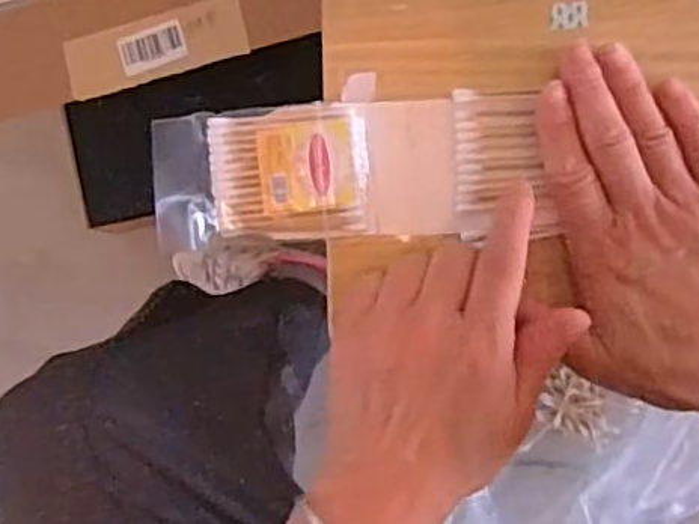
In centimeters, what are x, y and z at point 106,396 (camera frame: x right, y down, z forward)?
(-15.9, 8.8, 55.1)

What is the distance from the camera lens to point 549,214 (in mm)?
415

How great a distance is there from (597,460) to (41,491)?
65.8 centimetres

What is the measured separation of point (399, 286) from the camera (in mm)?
388

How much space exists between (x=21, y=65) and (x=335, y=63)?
0.861 m

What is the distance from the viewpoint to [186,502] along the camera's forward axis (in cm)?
49.1

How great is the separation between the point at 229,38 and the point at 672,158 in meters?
0.406

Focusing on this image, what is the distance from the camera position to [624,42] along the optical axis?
1.359 ft

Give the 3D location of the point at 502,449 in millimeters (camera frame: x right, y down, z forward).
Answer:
(66, 81, 369)

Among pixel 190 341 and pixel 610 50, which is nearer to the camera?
pixel 610 50

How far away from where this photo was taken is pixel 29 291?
1.210 meters

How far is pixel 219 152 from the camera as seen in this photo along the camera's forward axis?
42.5 centimetres

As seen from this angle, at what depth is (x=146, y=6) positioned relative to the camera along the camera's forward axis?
1182 millimetres

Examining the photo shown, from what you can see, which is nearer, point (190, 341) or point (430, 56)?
point (430, 56)

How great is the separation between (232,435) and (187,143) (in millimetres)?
220

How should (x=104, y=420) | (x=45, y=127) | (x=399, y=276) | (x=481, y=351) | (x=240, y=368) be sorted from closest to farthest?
(x=481, y=351), (x=399, y=276), (x=104, y=420), (x=240, y=368), (x=45, y=127)

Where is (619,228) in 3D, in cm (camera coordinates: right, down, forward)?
(12.1, -1.5, 38.6)

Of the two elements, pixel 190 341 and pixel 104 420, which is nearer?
pixel 104 420

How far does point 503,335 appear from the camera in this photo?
1.188 feet

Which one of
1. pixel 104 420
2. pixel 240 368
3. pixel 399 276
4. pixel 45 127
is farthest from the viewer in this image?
pixel 45 127

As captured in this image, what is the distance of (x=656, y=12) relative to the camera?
16.24 inches

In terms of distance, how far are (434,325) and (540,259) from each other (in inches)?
3.01

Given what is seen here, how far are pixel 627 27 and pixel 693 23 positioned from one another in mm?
30
